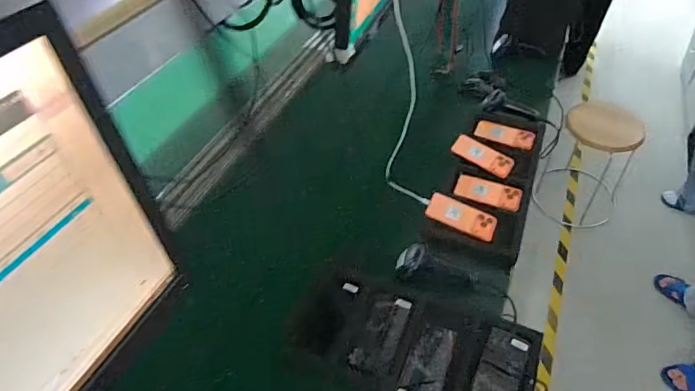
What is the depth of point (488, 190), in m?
1.17
